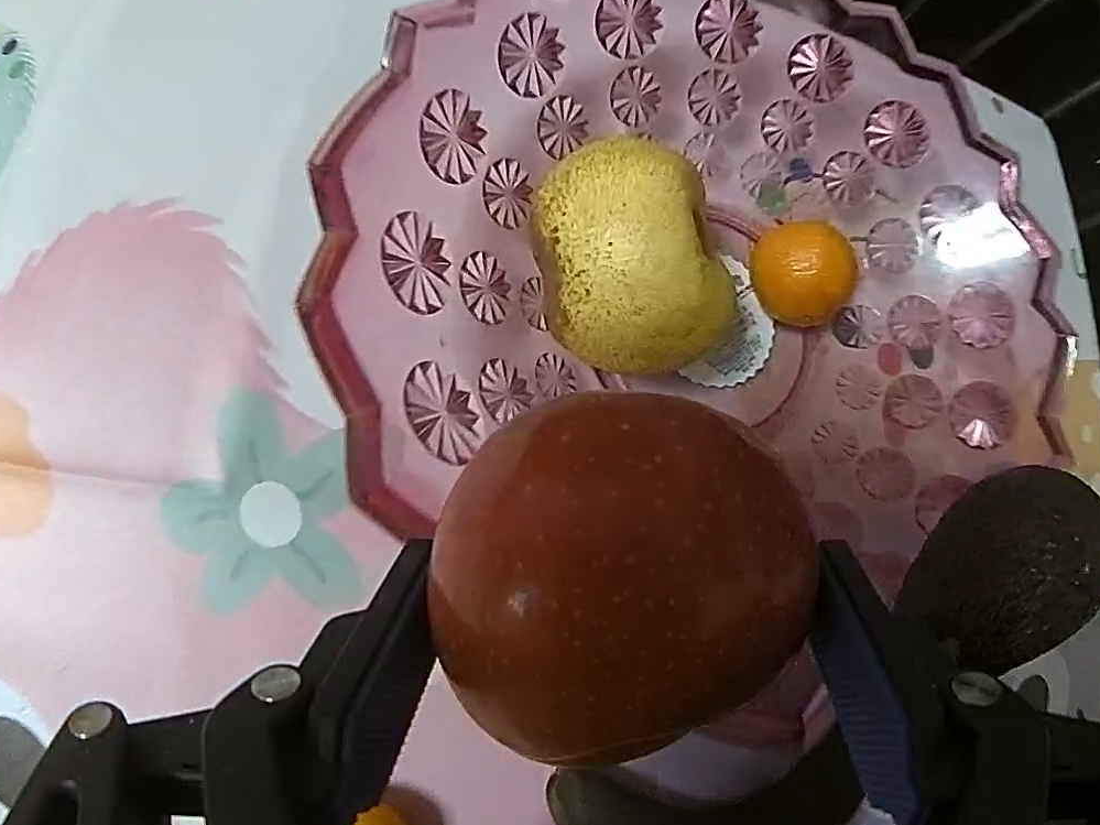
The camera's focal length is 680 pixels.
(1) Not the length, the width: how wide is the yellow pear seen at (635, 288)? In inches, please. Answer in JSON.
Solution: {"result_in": 1.9}
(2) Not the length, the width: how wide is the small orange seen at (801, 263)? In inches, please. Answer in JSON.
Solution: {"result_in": 1.6}
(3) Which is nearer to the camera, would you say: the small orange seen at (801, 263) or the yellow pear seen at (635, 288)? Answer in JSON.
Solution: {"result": "yellow pear"}
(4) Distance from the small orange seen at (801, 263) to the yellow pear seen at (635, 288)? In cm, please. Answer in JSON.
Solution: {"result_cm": 7.7}
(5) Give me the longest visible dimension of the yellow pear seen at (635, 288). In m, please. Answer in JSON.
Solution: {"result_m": 0.071}
